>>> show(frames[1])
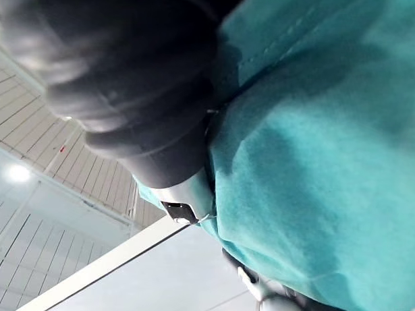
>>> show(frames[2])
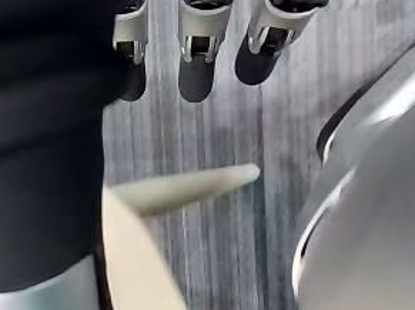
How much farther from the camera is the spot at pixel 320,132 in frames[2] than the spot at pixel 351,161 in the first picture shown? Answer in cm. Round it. 53
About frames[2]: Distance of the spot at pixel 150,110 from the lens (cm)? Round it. 66
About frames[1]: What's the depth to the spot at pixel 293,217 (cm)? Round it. 8
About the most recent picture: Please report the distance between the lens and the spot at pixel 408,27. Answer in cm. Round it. 57
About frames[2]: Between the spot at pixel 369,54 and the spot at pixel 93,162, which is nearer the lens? spot at pixel 93,162
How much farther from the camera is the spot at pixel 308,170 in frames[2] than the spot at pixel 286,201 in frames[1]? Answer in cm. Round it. 53
